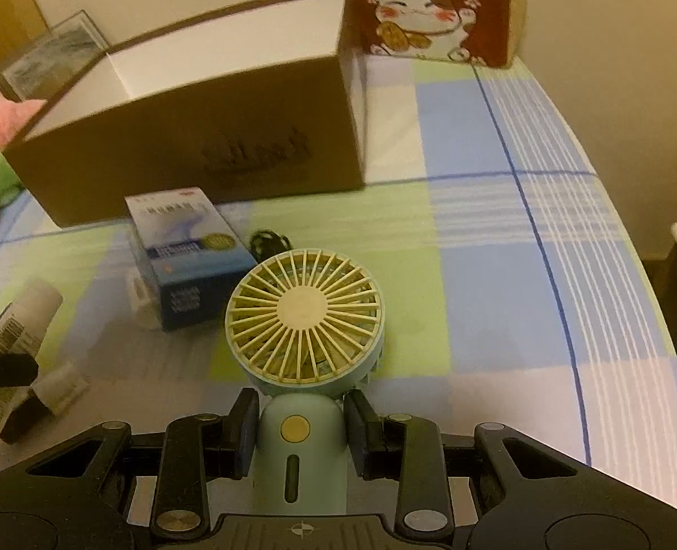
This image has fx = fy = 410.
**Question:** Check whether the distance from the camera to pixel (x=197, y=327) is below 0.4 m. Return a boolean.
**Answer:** true

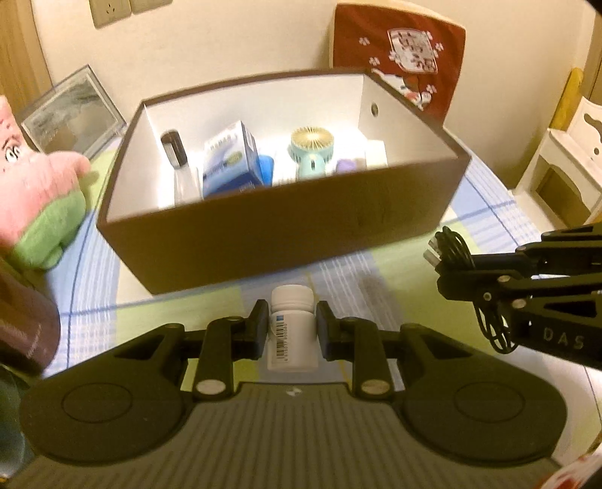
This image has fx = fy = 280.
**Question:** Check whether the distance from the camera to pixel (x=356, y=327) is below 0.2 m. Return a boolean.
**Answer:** true

